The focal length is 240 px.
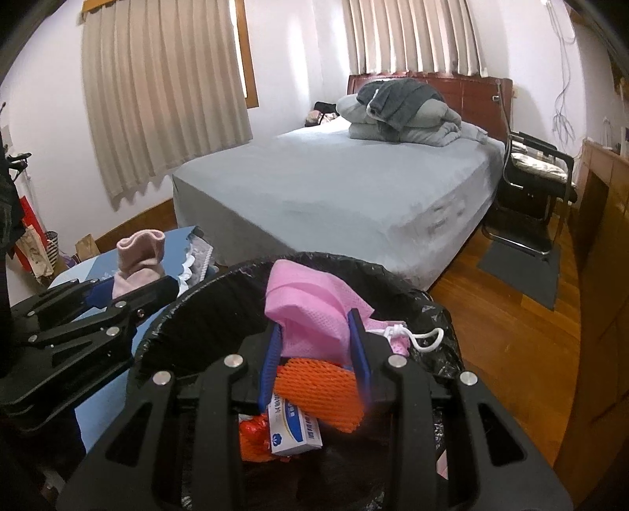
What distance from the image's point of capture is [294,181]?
2.542 feet

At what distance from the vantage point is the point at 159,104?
4.744 feet

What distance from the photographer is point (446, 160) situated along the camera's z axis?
0.88 m

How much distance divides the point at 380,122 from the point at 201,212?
3.615ft

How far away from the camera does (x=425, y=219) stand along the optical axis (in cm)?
60.2

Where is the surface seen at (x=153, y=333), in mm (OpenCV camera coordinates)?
(-197, 91, 234)

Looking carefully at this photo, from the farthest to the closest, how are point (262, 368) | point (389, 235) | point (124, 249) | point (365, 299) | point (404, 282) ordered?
1. point (389, 235)
2. point (365, 299)
3. point (404, 282)
4. point (124, 249)
5. point (262, 368)

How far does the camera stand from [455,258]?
3.388 feet

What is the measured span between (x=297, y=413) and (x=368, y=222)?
38.4 cm

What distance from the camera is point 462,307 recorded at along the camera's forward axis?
2.642 ft

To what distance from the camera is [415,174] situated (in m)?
0.73

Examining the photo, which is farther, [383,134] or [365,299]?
[383,134]

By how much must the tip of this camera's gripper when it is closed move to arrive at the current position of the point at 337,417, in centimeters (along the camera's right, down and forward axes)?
(2.0, 12.5, 7.7)

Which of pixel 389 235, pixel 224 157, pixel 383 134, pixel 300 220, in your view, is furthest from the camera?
pixel 224 157

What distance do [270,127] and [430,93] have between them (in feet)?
6.06

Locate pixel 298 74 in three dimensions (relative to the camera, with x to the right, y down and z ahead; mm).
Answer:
(-208, -2214, 2283)

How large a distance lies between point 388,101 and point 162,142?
72.73 inches

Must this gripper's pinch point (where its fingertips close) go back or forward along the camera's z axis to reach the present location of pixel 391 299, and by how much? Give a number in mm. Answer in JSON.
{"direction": "forward", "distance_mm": 129}

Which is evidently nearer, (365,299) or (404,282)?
(404,282)

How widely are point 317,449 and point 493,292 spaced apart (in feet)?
3.20

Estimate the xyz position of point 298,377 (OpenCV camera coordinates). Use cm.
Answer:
(-2.1, 14.4, 26.6)

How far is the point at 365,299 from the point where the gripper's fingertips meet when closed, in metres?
0.17

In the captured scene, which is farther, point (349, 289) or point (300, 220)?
point (300, 220)

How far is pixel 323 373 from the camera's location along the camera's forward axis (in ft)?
0.83

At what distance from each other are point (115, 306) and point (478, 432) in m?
0.16

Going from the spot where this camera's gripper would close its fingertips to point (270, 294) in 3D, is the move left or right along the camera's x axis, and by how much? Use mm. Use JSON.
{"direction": "left", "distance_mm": 23}

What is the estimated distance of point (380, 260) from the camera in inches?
19.07
